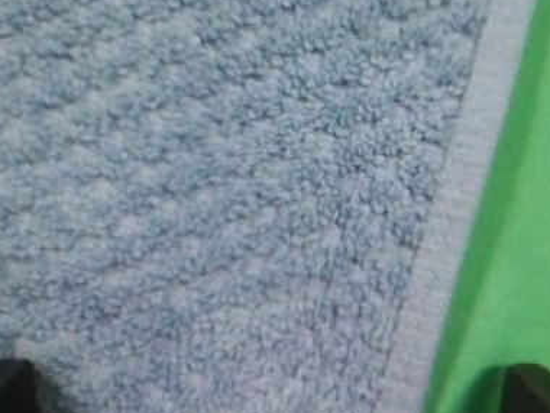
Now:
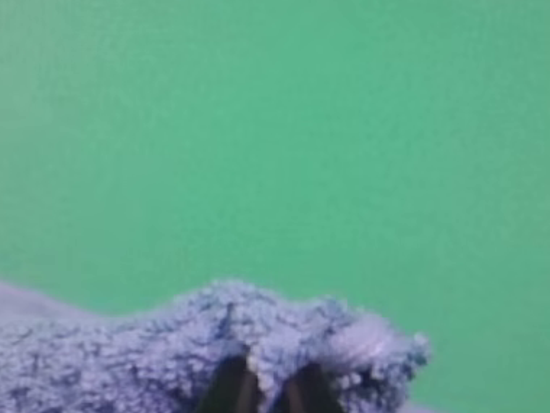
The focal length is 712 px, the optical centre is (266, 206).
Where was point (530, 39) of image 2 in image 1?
out of view
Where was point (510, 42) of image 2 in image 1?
out of view
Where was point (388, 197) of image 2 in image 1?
out of view
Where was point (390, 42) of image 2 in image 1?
out of view
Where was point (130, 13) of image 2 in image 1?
out of view
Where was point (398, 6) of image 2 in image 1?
out of view
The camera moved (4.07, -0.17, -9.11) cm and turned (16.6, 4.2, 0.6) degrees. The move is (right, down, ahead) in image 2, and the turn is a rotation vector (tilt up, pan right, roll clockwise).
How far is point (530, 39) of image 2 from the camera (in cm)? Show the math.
Match in image 1: out of view, so can't triangulate
Estimated depth ≈ 23.9 cm
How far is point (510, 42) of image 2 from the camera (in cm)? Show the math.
Match in image 1: out of view, so can't triangulate
Estimated depth ≈ 23.8 cm
